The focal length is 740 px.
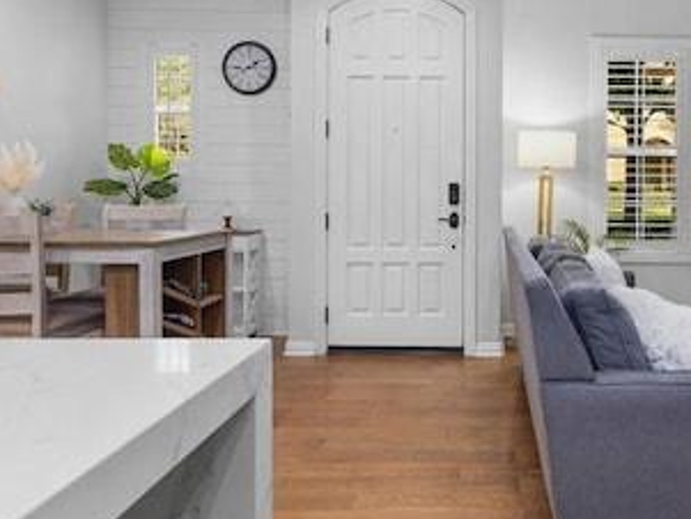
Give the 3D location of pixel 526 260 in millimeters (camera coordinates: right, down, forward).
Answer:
(679, 5, 2689)

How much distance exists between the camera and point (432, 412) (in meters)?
3.77

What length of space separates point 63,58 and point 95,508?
528 cm

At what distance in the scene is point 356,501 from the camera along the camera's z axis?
279 cm

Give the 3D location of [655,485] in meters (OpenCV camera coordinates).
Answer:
(0.86, 0.63, 1.98)

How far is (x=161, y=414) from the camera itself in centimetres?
76

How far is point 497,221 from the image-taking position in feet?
15.9

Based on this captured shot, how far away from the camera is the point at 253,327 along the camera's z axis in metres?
5.76

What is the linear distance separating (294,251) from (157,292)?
1.95 m

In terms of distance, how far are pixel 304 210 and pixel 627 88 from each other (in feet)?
8.45

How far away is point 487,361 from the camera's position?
4.78m

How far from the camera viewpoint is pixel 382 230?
502cm

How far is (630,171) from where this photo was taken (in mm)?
5295

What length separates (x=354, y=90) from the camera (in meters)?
4.96

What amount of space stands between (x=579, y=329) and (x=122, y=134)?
4653mm

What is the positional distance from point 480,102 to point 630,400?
3.15 m

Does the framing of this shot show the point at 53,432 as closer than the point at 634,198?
Yes

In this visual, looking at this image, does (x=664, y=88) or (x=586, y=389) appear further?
(x=664, y=88)

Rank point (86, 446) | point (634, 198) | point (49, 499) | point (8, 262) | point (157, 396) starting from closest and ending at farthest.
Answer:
point (49, 499) < point (86, 446) < point (157, 396) < point (8, 262) < point (634, 198)

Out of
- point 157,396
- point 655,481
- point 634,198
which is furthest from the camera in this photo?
point 634,198

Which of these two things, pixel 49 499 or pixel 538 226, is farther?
pixel 538 226

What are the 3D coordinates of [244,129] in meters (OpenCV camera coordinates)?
(-0.73, -1.00, 5.80)

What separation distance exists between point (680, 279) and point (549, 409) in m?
3.79
